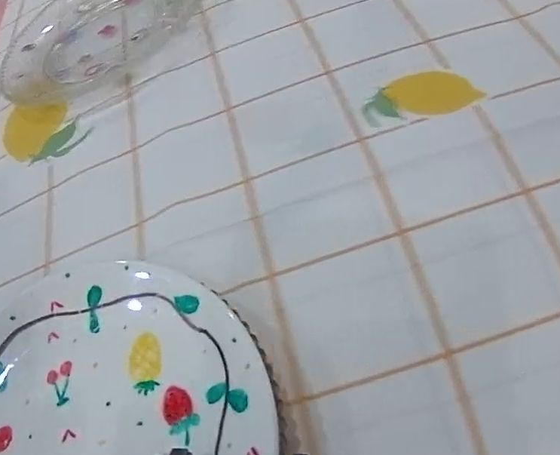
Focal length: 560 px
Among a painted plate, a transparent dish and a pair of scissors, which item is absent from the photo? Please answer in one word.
Scissors
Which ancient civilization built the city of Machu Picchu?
Machu Picchu was built by the Inca civilization.
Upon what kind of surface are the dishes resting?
A white checked tablecloth
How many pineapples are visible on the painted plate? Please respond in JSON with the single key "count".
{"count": 1}
The spot near (x=514, y=278) is how far from the camera? Tell me briefly.
It's about 0.180 m away.
Nearer to camera: point (x=233, y=364), or point (x=111, y=17)? Tell me briefly.
Should be point (x=233, y=364).
